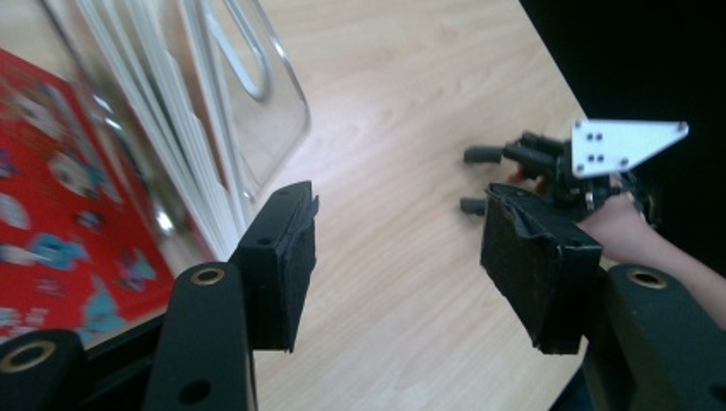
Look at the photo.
### Is the surface at 362,303 at a shallower depth than the surface at 480,62?
Yes

### Estimate the distance between the camera and the surface at 315,134. Reply in plain English.
Its depth is about 349 mm.

### depth from camera for the surface at 540,338
Reply in plain English.
About 77 mm.

### camera to the surface at 262,309 distance pls
Reply in plain English.
Somewhere near 78 mm.

